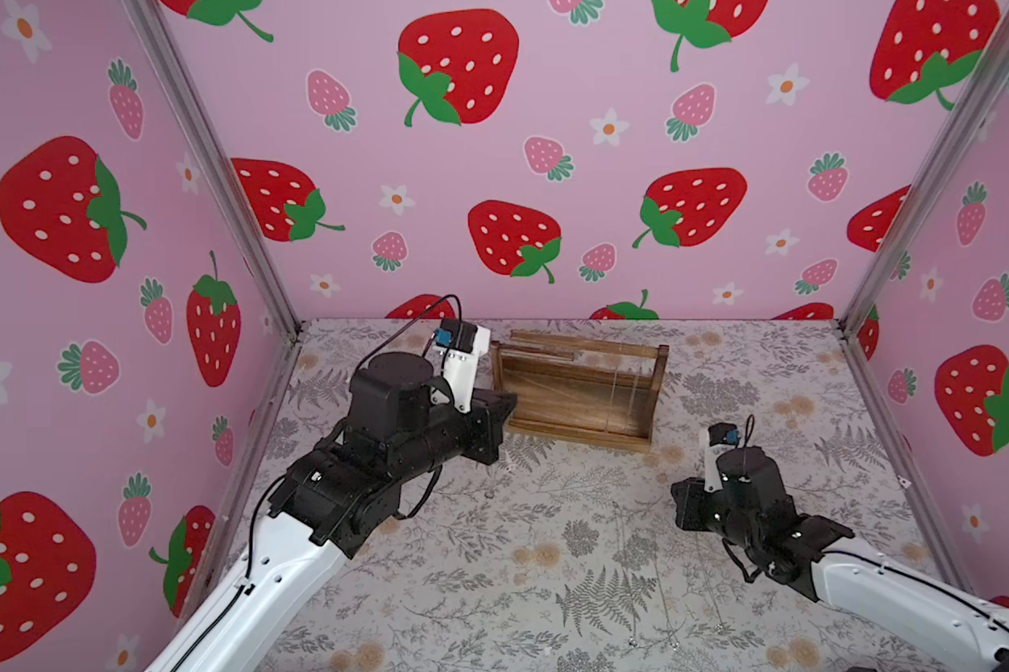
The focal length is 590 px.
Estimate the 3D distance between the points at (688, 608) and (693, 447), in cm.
28.4
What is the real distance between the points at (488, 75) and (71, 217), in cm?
58.0
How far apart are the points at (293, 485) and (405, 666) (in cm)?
45.9
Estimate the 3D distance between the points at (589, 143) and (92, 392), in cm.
79.4
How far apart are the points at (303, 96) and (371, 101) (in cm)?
10.4
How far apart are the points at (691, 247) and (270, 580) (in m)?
0.936
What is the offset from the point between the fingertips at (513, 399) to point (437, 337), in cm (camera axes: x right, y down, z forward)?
-7.0, -6.5, -11.9
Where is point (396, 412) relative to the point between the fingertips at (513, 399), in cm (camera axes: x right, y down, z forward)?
-9.2, 0.5, -19.3
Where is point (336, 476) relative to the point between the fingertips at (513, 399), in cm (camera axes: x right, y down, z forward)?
-13.7, 5.7, -21.2
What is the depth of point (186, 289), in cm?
92.6
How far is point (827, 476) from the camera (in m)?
1.008
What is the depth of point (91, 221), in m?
0.725
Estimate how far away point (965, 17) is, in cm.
83.4
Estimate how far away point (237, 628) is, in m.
0.422
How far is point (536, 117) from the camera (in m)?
0.949
